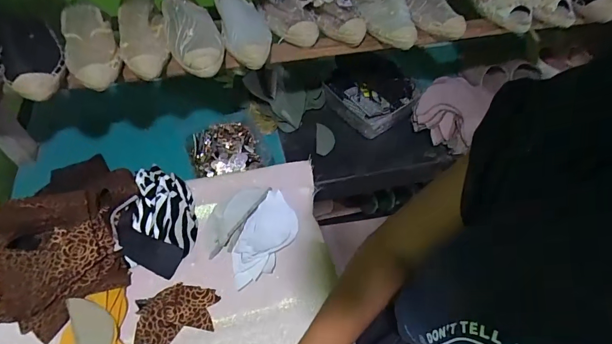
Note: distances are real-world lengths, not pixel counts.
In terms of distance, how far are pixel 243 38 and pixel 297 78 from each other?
25.2cm

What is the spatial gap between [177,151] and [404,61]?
54.9 cm

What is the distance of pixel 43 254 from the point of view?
506 millimetres

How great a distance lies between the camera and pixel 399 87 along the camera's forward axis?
3.007 ft

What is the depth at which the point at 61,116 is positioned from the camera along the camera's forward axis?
2.592 ft

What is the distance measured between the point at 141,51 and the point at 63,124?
340 mm

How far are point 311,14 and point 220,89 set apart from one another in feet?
0.984

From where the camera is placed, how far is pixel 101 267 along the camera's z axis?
0.516 meters

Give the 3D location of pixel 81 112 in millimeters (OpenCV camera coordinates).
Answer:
(-471, -124, 800)

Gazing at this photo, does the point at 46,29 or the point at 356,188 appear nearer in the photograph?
the point at 46,29

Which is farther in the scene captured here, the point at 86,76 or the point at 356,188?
the point at 356,188

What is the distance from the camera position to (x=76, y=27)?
0.601 m

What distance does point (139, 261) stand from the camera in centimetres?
53.9

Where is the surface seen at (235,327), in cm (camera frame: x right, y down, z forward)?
(-9.5, 21.1, 50.5)

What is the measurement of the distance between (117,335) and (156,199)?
0.190 meters

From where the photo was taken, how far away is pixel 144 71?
58.6 centimetres

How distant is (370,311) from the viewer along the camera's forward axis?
410mm

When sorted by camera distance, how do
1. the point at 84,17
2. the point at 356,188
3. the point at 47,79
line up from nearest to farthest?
the point at 47,79, the point at 84,17, the point at 356,188

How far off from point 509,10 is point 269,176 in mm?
590

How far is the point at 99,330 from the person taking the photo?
47.9cm

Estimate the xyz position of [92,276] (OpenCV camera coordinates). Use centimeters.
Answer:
(-28.9, 14.1, 50.8)

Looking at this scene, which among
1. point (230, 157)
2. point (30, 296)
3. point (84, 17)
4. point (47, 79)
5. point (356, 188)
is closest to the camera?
point (30, 296)

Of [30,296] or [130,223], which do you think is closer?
[30,296]
